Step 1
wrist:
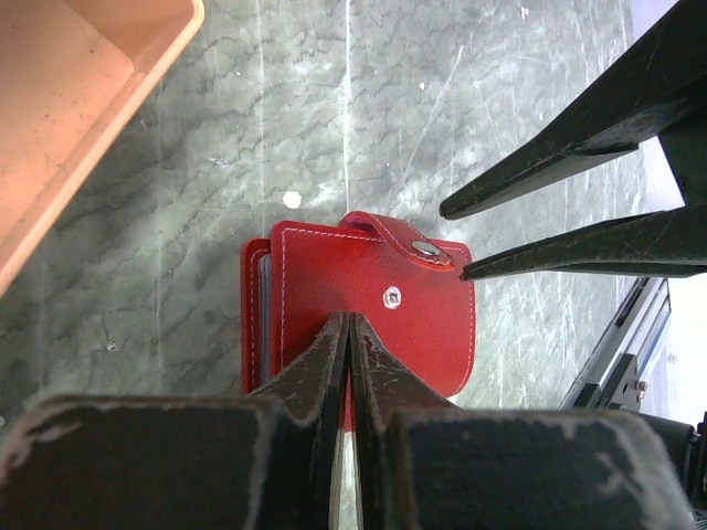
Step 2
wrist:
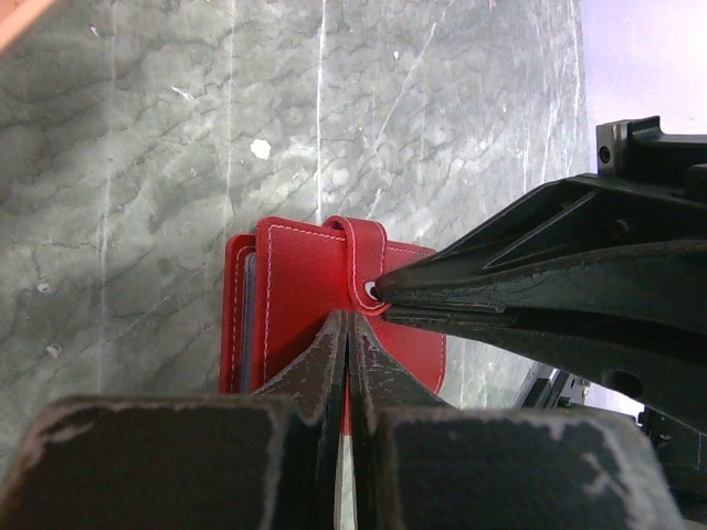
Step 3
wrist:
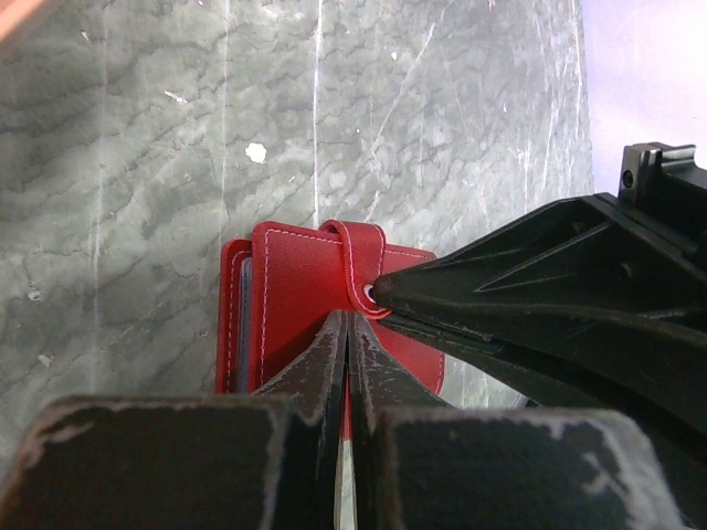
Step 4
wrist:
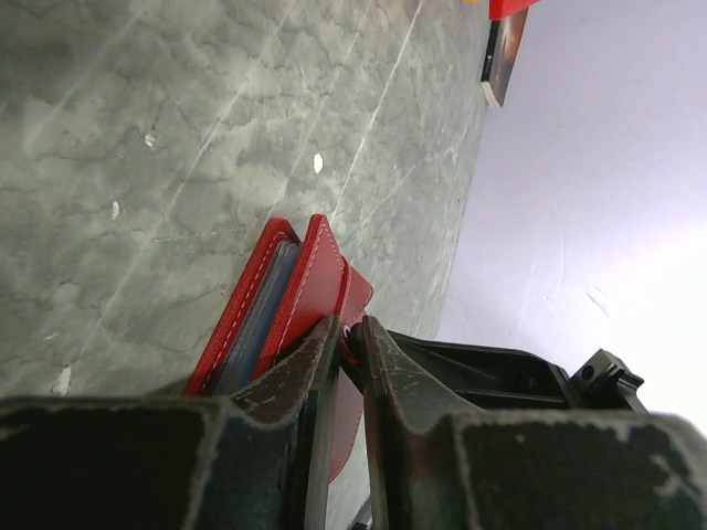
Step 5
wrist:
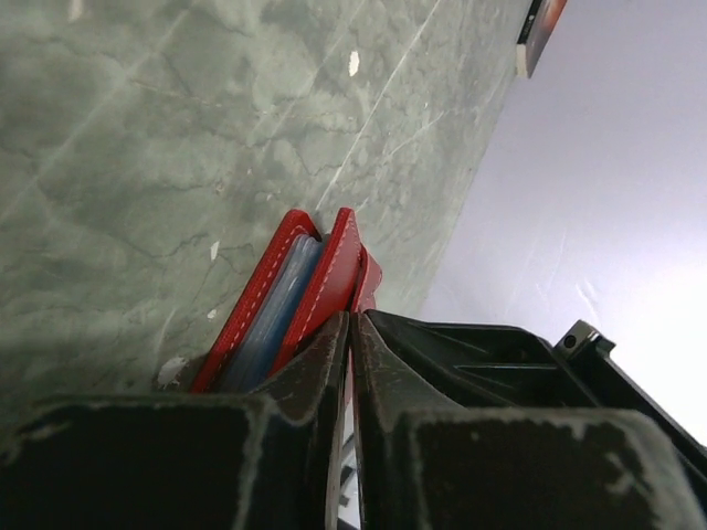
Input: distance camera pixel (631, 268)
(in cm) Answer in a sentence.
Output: The camera is 56.2 cm from pixel (631, 268).
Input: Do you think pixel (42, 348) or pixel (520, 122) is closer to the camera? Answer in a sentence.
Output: That would be pixel (42, 348).
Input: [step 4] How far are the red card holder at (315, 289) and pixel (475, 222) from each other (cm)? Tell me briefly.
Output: Looks like 54.9 cm.
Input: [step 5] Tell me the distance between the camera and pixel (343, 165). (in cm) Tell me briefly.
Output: About 14.4 cm from the camera.
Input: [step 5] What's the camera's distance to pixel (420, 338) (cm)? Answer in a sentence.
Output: Pixel (420, 338) sits about 16.7 cm away.
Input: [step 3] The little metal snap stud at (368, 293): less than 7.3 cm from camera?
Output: no
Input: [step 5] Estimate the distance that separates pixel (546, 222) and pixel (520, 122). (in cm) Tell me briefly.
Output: Roughly 14.7 cm in a straight line.
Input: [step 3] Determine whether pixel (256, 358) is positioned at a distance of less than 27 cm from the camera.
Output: yes
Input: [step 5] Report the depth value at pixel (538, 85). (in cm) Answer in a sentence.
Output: The depth is 60.2 cm.
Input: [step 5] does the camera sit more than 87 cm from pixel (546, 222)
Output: no
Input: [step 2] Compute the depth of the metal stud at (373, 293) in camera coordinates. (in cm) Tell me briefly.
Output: Looks like 16.2 cm.
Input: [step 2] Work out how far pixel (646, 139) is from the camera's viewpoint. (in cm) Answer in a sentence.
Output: It's 13.8 cm away.
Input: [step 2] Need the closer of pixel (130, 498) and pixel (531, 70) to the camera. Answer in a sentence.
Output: Pixel (130, 498) is closer.
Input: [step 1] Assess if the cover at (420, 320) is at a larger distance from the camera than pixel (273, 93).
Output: yes
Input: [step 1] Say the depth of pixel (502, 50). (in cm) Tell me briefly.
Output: Close to 26.0 cm.
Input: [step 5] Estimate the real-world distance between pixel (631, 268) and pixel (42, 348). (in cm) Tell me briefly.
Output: ~64.7 cm
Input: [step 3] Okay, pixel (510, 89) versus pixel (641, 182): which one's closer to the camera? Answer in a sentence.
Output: Pixel (641, 182) is nearer the lens.
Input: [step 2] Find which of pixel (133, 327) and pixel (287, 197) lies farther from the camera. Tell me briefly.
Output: Pixel (287, 197), by depth.
